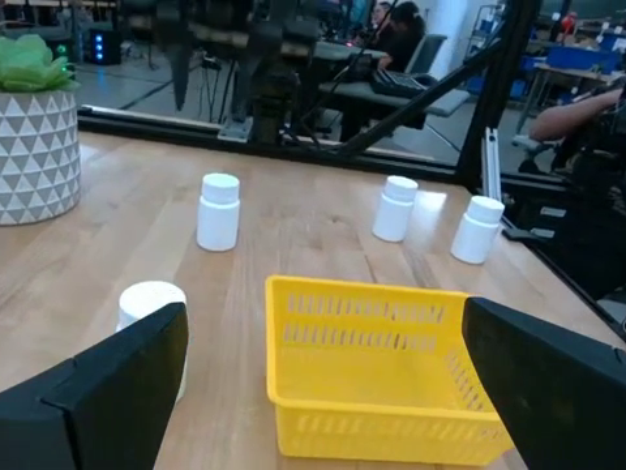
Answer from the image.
left/right + up/down from the tool axis to the yellow basket seen at (348, 409)
Use cm. A rough figure will do. Positive means right and up. -> 2, -9
What is the projected distance from the fingertips to the round white cap seen at (221, 184) along the approach direction in cm? A rough figure will do. -> 29
Would lining up on the round white cap seen at (221, 184) mean heading right? -> nope
Tool tip moves 20 cm along its heading. Still short of the yellow basket seen at (348, 409) afterwards? -> nope
